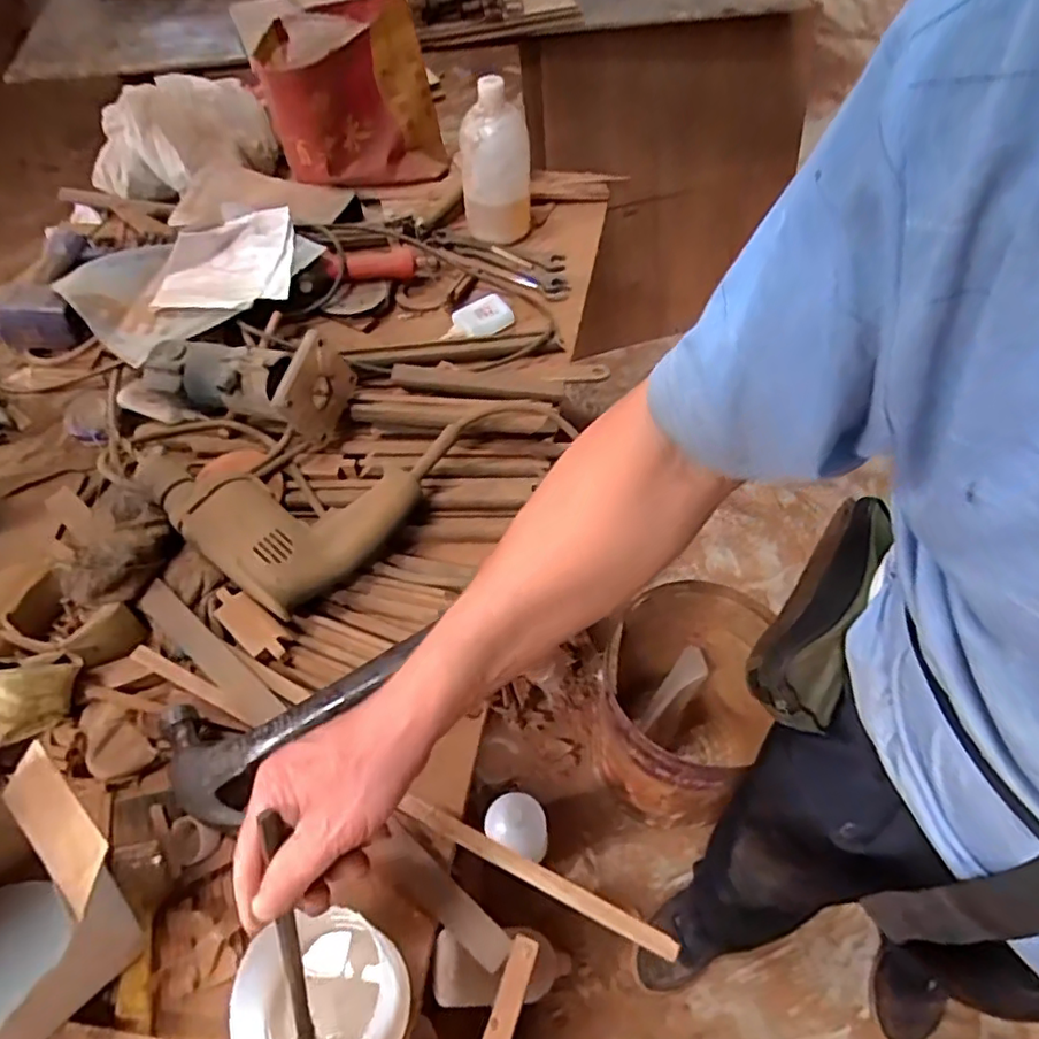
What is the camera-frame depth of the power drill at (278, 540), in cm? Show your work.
Opposite edges: (135, 477), (420, 495)
Actual size across the line of sight ≈ 27.4 cm
Size in the image = √((420 - 135)² + (495 - 477)²) = 286 px
Focal length ≈ 680 px
Distance from the camera = focal length · actual size / size in the image = 680 · 27.4 / 286 = 65.1 cm
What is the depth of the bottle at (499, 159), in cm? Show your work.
Opposite edges: (490, 74), (499, 244)
Actual size across the line of sight ≈ 24.0 cm
Size in the image = √((499 - 490)² + (244 - 74)²) = 170 px
Distance from the camera = focal length · actual size / size in the image = 680 · 24.0 / 170 = 96.0 cm
